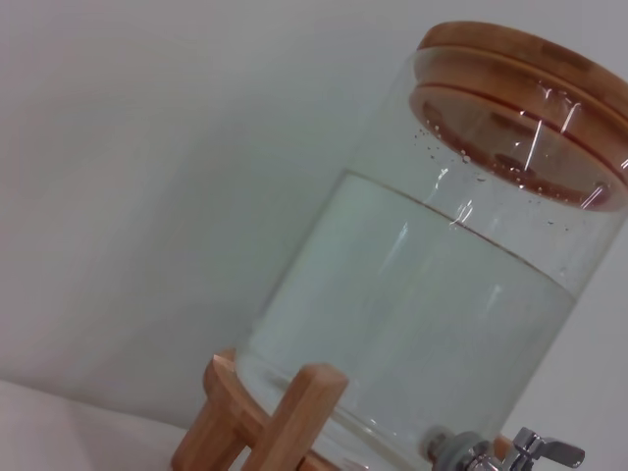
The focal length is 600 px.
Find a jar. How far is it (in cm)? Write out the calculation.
Location: (472, 216)
Endpoints: (335, 189), (563, 321)
Span in pixels = sqrt((563 - 335)^2 + (321 - 189)^2) = 263 px
True span ≈ 13.4 cm
Depth = focal length * true span / span in pixels = 600 * 13.4 / 263 = 30.6 cm
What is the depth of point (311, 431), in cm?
25.9
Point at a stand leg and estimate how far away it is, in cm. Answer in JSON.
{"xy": [312, 394], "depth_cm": 24.8}
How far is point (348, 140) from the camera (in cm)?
47.9
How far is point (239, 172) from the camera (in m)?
0.450
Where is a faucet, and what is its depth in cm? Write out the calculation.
Location: (463, 451)
Endpoints: (422, 449), (582, 449)
Span in pixels = 582 - 422 = 160 px
True span ≈ 7.8 cm
Depth = focal length * true span / span in pixels = 600 * 7.8 / 160 = 29.2 cm
